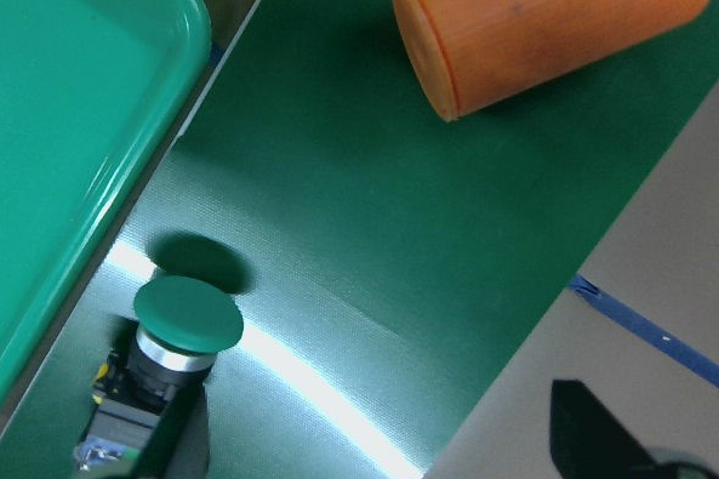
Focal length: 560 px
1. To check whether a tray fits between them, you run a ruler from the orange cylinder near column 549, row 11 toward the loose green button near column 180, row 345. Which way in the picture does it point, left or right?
Left.
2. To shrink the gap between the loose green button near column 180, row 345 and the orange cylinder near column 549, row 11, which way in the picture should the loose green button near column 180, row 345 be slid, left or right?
Right.
